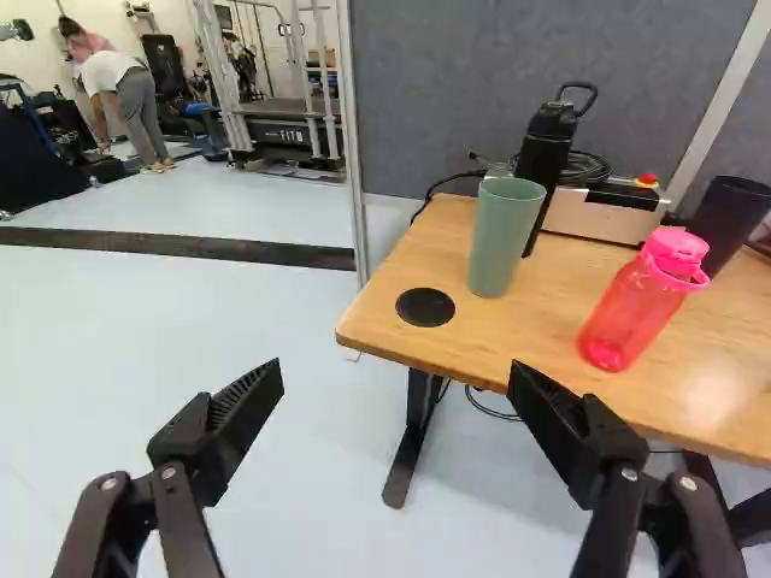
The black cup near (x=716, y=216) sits 43.2 centimetres from the camera.
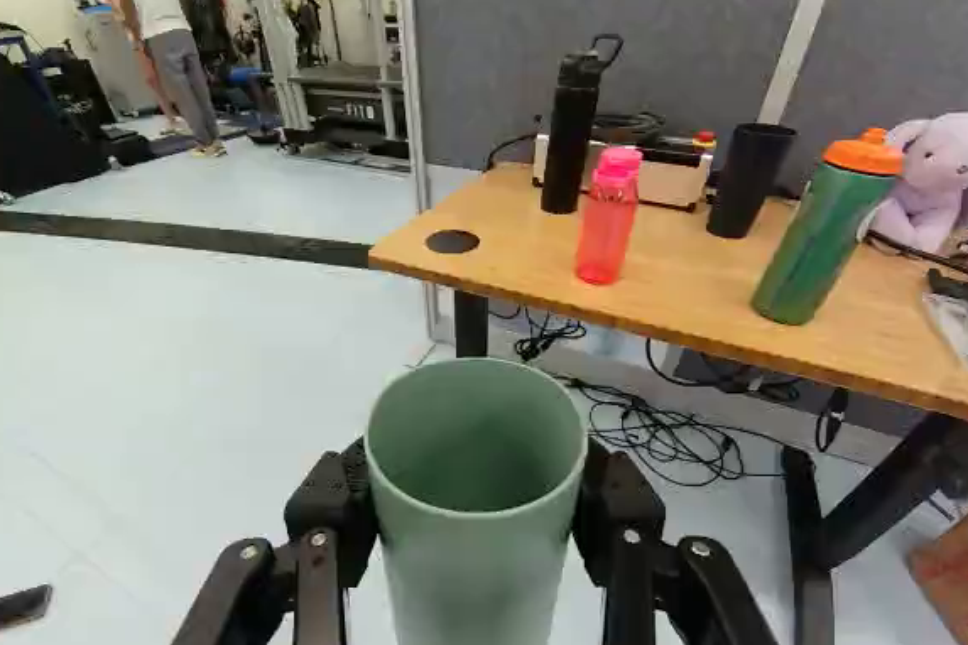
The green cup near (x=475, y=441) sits 18.3 centimetres from the camera.
